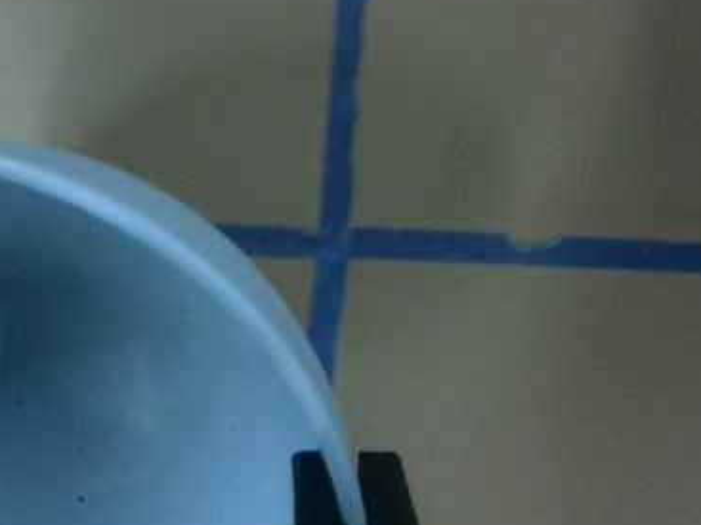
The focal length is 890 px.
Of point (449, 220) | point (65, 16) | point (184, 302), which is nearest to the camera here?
point (184, 302)

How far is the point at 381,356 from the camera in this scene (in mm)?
285

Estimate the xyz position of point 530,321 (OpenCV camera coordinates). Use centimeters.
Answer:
(5.6, 1.8, 28.7)

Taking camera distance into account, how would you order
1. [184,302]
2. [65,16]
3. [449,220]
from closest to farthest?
1. [184,302]
2. [65,16]
3. [449,220]

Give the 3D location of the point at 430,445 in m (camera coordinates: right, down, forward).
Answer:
(0.025, 0.058, 0.292)

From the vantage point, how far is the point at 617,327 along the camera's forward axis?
0.29 metres

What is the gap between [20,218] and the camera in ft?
0.57

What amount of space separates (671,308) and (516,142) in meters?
0.07

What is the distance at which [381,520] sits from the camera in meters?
0.14

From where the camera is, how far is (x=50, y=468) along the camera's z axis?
0.20 m

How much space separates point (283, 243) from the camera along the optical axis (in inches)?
10.78

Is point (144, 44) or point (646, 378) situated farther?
point (646, 378)

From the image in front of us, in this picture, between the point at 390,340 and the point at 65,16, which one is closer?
the point at 65,16

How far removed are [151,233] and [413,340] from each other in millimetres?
145

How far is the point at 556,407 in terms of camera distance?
0.29 m

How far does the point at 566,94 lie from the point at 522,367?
0.285ft

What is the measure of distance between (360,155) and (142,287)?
10.6 cm

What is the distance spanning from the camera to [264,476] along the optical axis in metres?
0.18

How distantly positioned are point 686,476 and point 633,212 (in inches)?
3.50

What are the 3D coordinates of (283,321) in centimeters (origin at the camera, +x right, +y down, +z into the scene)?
(-1.4, 1.2, 17.9)

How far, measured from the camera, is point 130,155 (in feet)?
0.87

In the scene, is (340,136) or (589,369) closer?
(340,136)

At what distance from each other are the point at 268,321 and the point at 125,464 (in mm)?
65
